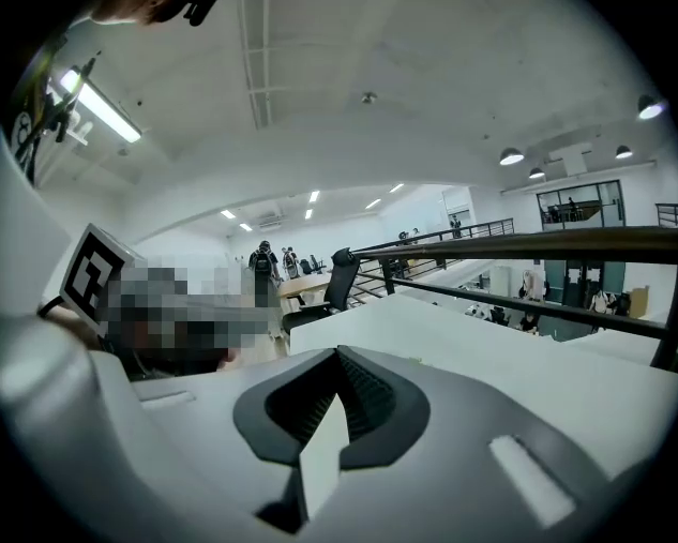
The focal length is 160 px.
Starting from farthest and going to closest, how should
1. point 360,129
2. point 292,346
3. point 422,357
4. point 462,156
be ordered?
point 462,156, point 360,129, point 292,346, point 422,357

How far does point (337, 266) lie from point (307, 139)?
7.526 feet

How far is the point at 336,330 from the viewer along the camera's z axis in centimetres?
64.4

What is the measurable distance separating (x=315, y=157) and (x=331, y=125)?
0.729 meters

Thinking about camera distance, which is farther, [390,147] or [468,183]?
[468,183]

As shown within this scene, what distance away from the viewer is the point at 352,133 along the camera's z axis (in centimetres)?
242.9

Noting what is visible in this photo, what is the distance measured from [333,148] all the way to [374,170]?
34.34 inches

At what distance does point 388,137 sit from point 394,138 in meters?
0.153

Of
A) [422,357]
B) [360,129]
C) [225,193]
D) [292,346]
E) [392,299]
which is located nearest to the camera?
[422,357]

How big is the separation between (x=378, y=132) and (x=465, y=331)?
361.4cm

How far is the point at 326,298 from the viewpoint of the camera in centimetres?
174.8

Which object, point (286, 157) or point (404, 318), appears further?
point (286, 157)

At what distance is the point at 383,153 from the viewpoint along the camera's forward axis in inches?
106.12

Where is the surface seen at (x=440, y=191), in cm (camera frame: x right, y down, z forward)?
(347.5, -274.5, 464.3)

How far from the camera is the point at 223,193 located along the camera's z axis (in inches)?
80.65

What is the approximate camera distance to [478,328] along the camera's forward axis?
388 millimetres

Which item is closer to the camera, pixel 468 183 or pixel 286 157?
pixel 286 157

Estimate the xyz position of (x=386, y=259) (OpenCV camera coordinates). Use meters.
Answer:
(0.338, -0.085, 1.131)

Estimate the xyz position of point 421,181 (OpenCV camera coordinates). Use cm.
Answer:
(183.7, -200.7, 309.4)

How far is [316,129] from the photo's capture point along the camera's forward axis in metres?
2.252

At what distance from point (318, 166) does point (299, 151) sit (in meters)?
0.414

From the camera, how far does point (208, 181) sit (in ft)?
6.323

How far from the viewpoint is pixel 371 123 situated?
95.50 inches
